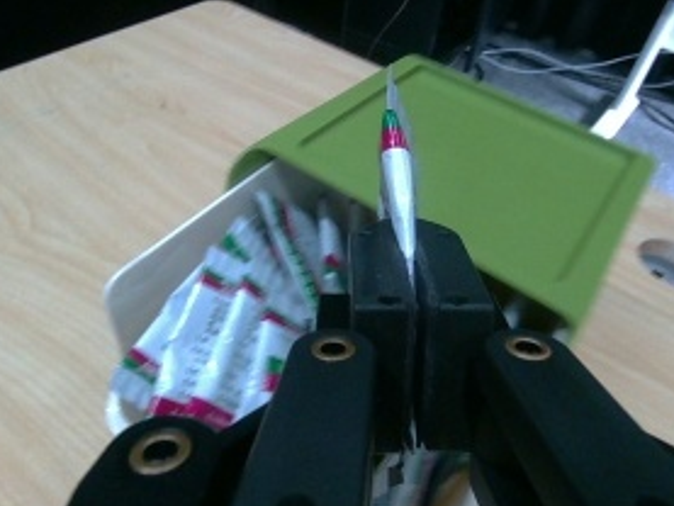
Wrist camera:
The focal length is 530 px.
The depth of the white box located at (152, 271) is 19.6 centimeters.
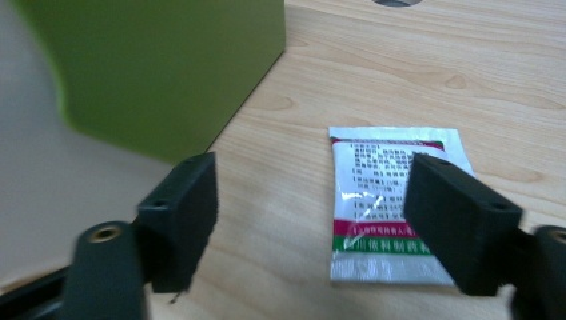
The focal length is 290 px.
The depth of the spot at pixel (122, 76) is 9.9 centimeters.
